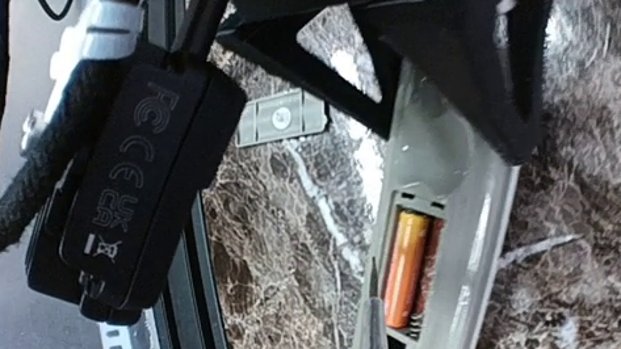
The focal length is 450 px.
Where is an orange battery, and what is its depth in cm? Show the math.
Pixel: (412, 225)
Edge pixels: (389, 267), (420, 273)
Size in pixels = √((420 − 389)² + (273 − 267)²) = 32 px
True size ≈ 1.1 cm
Distance = focal length × true size ÷ size in pixels = 450 × 1.1 ÷ 32 = 15.5 cm
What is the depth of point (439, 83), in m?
0.096
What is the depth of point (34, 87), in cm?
36.0
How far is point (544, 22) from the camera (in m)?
0.111
